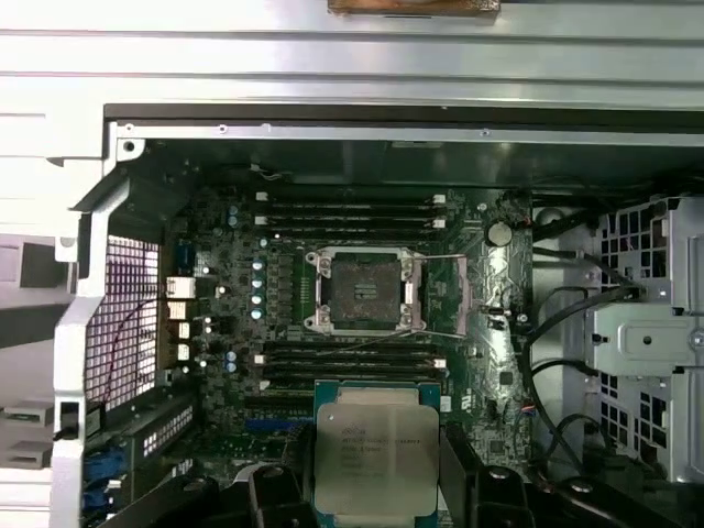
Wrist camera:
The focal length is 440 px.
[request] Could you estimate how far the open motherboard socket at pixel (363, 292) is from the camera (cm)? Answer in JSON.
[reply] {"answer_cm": 37.3}
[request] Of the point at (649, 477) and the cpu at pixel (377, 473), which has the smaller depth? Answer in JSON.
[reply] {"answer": "cpu at pixel (377, 473)"}
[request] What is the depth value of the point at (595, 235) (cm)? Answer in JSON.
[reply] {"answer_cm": 38.9}
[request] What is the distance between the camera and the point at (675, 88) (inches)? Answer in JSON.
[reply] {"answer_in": 15.5}
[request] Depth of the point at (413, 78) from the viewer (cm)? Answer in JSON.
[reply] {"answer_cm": 40.0}
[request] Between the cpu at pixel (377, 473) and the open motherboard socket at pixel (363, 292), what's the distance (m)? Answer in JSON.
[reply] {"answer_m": 0.229}
